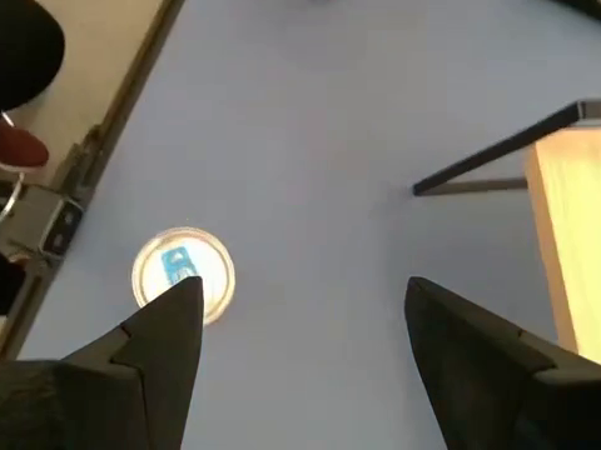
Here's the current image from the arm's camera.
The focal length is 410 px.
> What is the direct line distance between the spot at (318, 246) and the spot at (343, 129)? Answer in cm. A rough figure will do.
12 cm
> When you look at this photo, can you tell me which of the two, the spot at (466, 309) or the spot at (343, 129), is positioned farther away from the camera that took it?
The spot at (343, 129)
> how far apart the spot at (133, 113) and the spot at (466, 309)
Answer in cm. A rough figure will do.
34 cm
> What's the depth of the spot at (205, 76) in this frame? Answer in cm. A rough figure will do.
37 cm
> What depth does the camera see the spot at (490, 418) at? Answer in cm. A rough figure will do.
7 cm
